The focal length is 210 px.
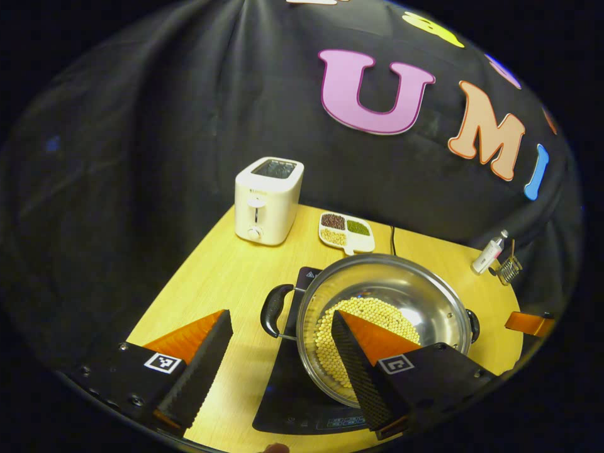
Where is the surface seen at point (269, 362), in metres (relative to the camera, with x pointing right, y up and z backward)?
(-0.041, -0.223, -0.225)

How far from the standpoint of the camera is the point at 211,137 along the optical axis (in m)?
0.564

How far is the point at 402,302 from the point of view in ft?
0.902

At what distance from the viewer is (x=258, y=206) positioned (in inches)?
14.64

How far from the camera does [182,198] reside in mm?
584

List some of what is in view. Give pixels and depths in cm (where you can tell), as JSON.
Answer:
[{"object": "induction cooktop", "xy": [294, 402]}, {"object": "toaster", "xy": [267, 200], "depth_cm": 37.0}]

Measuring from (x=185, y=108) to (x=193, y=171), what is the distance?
0.247 metres

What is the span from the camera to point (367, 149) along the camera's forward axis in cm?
52.7

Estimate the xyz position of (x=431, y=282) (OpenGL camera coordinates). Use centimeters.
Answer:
(21.2, -10.0, -26.4)

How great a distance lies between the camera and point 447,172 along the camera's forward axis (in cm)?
49.0

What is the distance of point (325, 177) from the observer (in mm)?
604

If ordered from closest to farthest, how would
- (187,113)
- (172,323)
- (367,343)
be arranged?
(367,343), (172,323), (187,113)

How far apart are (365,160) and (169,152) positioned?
0.581 metres

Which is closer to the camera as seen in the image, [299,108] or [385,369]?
[385,369]

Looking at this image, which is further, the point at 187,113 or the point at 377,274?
the point at 187,113

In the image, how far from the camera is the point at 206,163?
1.978 ft

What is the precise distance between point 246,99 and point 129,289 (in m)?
0.764

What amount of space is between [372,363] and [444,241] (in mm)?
753
